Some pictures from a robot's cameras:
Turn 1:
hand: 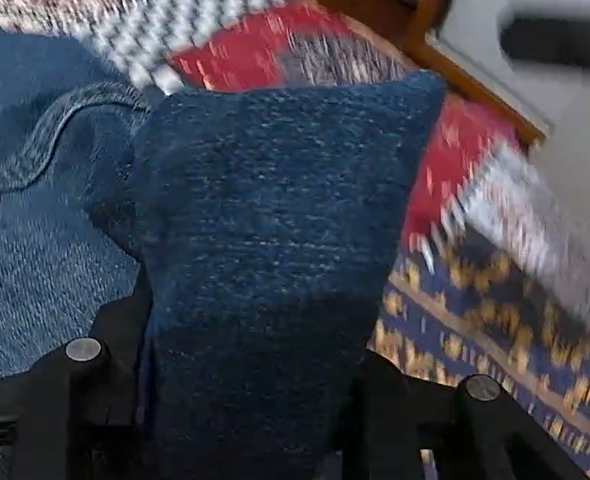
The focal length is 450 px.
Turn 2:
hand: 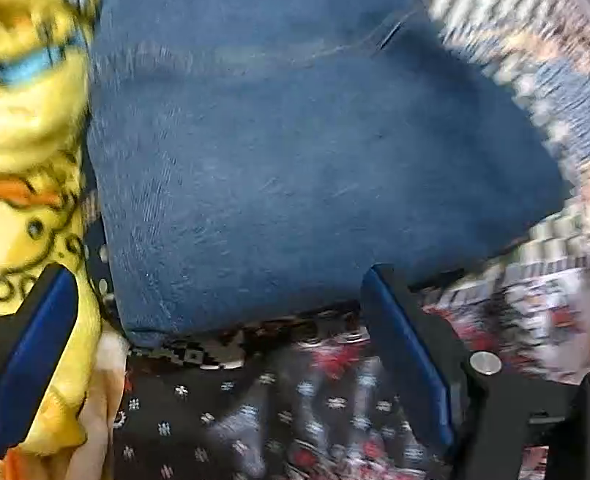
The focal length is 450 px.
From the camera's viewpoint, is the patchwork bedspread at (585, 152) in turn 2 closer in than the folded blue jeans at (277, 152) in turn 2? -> No.
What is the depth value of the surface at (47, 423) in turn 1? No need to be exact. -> 6 centimetres, roughly.
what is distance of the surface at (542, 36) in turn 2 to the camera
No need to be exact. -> 36 centimetres, roughly.
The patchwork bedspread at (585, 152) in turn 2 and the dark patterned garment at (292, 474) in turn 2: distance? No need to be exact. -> Just about 31 centimetres.
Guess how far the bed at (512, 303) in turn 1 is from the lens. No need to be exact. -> That's 22 centimetres.
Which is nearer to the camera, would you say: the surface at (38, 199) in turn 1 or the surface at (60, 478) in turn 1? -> The surface at (60, 478) in turn 1, by the look of it.
